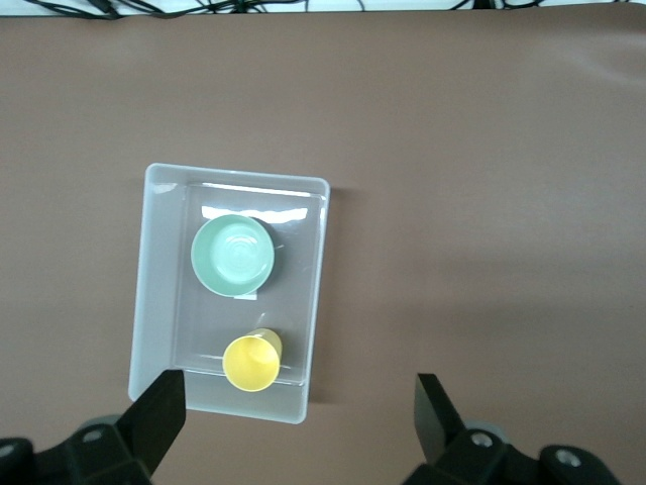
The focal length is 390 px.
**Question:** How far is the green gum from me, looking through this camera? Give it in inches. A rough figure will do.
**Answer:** Not in frame

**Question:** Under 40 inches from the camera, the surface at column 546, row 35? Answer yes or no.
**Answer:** Yes

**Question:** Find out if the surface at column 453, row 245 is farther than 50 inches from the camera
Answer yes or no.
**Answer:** No

